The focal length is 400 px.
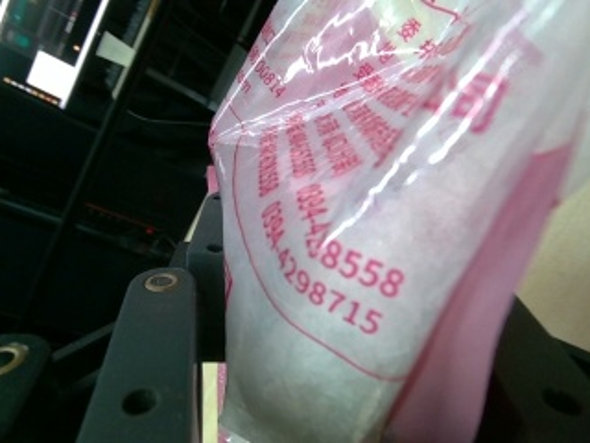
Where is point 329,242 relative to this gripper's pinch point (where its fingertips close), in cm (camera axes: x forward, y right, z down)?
(-4.7, 0.3, 0.1)

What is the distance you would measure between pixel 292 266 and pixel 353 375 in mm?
20

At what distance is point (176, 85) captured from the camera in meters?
1.646

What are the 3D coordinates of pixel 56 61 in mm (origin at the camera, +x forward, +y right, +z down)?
(1538, -959, -641)

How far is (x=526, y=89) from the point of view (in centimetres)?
5.9

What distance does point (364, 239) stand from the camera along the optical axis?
0.063 m

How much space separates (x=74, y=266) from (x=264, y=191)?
1823 millimetres

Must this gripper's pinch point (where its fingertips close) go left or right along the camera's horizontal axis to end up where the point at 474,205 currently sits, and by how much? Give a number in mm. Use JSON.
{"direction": "right", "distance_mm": 23}

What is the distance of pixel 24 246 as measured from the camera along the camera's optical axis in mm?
1507

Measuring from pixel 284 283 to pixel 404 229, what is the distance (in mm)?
22

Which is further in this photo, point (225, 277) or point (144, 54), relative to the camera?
point (144, 54)

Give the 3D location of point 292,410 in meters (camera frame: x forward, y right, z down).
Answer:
(0.068, -0.001, 0.032)

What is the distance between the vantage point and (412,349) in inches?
2.35

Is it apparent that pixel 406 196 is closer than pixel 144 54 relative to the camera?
Yes

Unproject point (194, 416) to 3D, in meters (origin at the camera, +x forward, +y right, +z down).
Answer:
(0.052, -0.013, 0.026)

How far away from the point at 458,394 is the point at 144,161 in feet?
5.988

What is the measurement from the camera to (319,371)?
64 millimetres

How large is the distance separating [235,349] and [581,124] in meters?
0.067

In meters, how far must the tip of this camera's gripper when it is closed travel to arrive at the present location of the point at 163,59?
1.736

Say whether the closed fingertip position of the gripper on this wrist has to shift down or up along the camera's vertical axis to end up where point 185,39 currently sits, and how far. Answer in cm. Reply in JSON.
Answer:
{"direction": "up", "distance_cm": 75.1}

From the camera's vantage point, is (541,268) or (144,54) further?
(144,54)

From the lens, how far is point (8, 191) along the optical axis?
5.894ft

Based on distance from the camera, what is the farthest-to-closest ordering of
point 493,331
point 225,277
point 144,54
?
point 144,54 > point 225,277 > point 493,331

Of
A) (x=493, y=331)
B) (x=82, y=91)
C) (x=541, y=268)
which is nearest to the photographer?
(x=493, y=331)

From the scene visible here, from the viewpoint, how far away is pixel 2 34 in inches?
57.29

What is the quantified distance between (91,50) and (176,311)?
185.1 cm

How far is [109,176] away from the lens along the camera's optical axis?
67.04 inches
